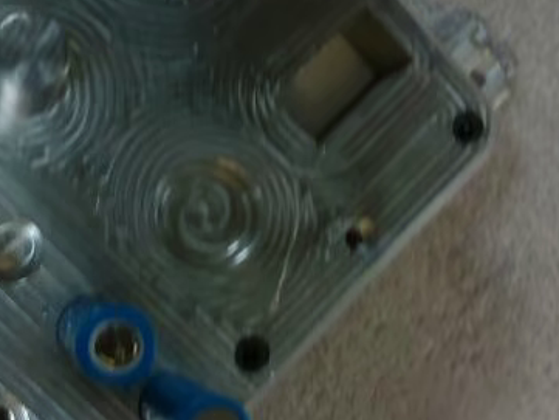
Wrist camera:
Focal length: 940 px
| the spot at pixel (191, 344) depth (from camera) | 258 millimeters |
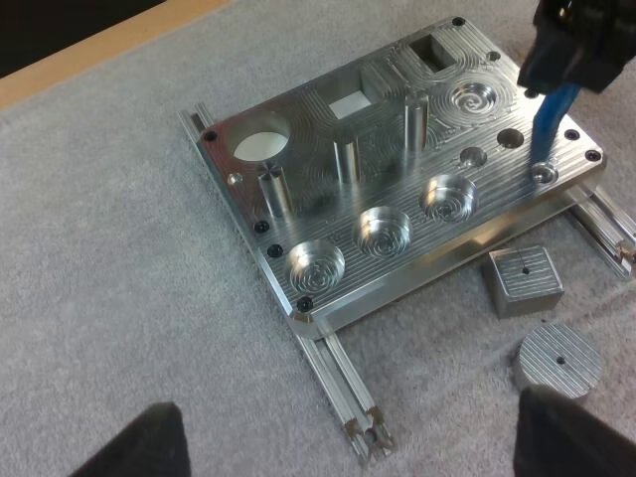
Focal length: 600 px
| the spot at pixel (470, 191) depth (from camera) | 414 millimeters |
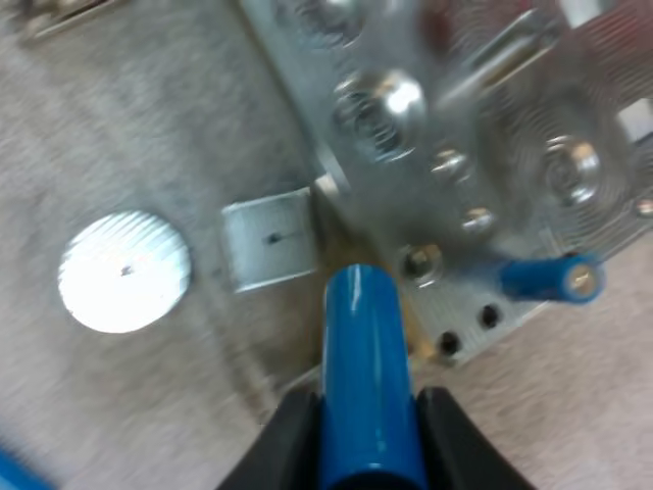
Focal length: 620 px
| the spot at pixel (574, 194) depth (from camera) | 287 millimeters |
